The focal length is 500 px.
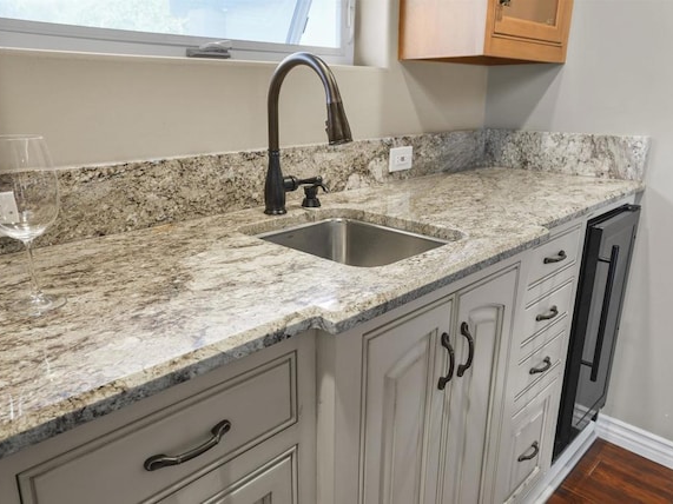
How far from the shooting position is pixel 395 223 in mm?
1235

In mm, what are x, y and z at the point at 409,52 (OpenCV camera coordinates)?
(242, -665, 1669)

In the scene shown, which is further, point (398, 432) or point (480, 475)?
point (480, 475)

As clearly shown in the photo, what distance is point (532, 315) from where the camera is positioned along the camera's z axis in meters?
1.28

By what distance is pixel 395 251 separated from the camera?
1.25m

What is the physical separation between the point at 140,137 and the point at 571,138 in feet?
5.03

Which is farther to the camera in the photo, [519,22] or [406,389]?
[519,22]

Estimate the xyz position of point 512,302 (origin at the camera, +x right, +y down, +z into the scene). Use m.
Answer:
(0.40, 0.12, 1.16)

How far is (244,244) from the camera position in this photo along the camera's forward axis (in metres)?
1.02

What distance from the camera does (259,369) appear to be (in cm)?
68

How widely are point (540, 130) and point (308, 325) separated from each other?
1.63m

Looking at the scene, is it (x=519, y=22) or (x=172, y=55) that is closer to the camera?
(x=172, y=55)

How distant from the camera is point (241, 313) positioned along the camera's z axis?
69 cm

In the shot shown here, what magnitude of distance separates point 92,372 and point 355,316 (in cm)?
35

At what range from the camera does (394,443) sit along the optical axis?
91 centimetres

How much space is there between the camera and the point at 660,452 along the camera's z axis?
6.07 feet

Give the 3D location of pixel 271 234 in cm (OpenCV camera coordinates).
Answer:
(-16, -4, 121)

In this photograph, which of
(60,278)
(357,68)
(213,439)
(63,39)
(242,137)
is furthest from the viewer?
(357,68)

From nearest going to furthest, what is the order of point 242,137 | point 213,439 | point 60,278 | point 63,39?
point 213,439
point 60,278
point 63,39
point 242,137

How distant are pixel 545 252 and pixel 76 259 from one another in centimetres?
106

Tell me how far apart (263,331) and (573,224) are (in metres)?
1.05

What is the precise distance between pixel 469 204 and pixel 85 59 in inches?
39.1

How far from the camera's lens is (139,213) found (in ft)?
3.65
